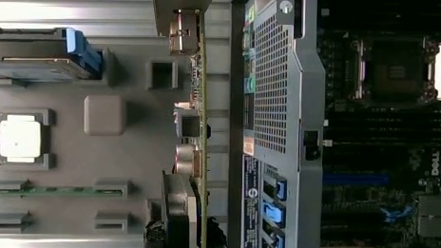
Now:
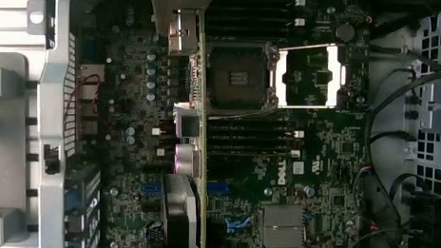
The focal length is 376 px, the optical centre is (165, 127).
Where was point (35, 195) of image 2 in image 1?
hidden
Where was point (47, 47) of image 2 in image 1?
[294, 36]
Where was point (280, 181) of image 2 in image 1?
[434, 172]
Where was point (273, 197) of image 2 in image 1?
[426, 187]
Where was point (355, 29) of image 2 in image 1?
out of view
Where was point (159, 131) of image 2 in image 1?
[326, 123]
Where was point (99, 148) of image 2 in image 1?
hidden
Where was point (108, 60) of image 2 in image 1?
hidden
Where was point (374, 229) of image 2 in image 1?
out of view
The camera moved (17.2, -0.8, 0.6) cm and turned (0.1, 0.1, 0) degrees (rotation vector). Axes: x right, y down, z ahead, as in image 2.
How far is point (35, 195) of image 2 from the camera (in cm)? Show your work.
Same point in image 1: hidden, so can't triangulate
Depth by eye ≈ 41.3 cm
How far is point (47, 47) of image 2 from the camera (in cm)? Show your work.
Same point in image 1: (294, 36)
Lens distortion: small
Corrected for the turn = (294, 36) rotated by (-0.1, -0.1, 0) degrees = (293, 37)
Shift in x = 293 - 47 = 246 px
Pixels from centre = 293 - 165 = 128 px
Depth = (focal length * move right - pixels from centre * move ahead) / shift = (376 * 17.2 - 128 * 0.6) / 246 = (6467.2 - 76.8) / 246 = 6390.4 / 246 = 26.0 cm
